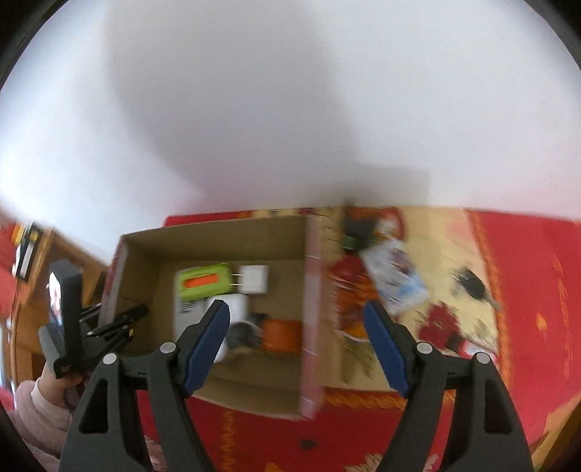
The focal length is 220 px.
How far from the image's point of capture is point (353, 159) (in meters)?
0.227

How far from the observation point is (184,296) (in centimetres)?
23.6

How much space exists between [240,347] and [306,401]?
72 mm

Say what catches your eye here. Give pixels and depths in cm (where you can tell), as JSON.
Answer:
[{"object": "red cloth", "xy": [527, 261]}, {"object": "flat printed packet", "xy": [394, 280], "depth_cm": 22.4}]

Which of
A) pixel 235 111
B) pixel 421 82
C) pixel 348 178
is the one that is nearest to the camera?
pixel 421 82

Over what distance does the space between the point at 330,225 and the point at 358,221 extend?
35 mm

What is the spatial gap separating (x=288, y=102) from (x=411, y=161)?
0.147 m

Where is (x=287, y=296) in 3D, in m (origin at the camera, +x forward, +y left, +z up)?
(0.235, 0.009, -0.058)

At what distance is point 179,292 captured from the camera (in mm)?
238

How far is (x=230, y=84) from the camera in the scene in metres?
0.158

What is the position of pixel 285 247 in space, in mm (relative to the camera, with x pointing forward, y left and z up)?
(232, 10, -6)

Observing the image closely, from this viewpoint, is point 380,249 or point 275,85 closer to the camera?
point 275,85

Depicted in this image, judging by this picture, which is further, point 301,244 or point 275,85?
point 301,244

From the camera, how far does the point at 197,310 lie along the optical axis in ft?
0.787

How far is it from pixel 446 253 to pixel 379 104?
18.4 centimetres

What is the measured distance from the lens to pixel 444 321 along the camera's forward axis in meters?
0.191

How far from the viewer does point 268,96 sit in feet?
0.554

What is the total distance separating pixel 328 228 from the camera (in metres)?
0.274
